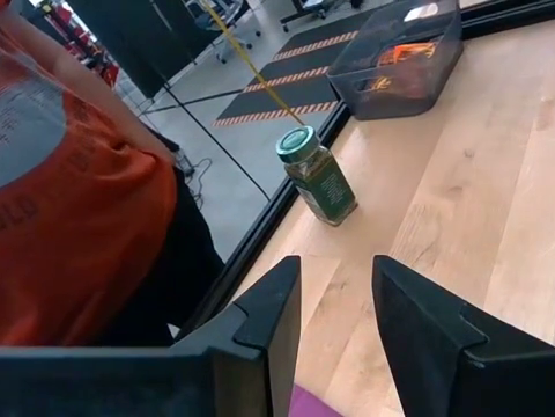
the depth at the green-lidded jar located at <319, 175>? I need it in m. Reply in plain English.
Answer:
That's 0.38 m.
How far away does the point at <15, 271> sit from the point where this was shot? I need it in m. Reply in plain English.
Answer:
0.41 m or so.
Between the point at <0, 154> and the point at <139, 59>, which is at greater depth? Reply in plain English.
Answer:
I'd go with the point at <139, 59>.
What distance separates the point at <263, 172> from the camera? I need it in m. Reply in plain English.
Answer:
Roughly 2.42 m from the viewpoint.
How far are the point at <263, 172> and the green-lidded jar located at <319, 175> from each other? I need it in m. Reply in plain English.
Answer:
approx 2.05 m
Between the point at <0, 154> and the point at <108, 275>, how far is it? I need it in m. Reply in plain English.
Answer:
Best guess: 0.18 m.
